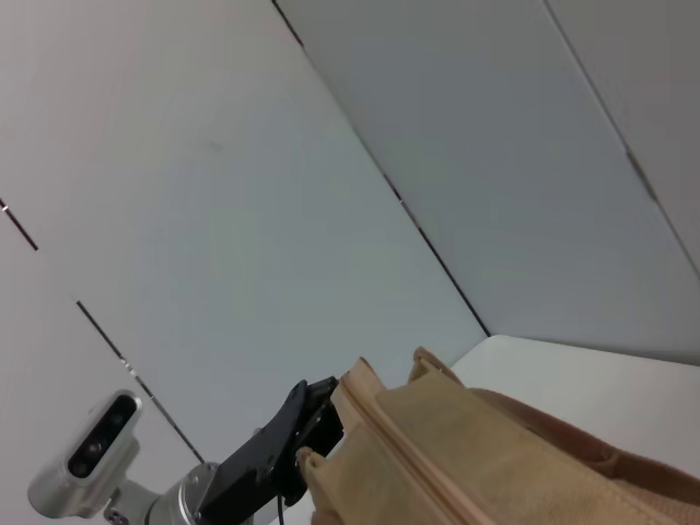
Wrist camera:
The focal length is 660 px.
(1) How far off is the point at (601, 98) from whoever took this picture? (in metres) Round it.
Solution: 0.50m
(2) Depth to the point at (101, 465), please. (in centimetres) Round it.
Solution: 45cm
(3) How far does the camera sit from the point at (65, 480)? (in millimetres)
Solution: 431mm
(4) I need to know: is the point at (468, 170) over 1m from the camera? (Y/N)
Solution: N
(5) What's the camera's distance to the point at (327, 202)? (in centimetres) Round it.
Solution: 87cm
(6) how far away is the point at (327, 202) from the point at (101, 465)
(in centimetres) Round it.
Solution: 49cm
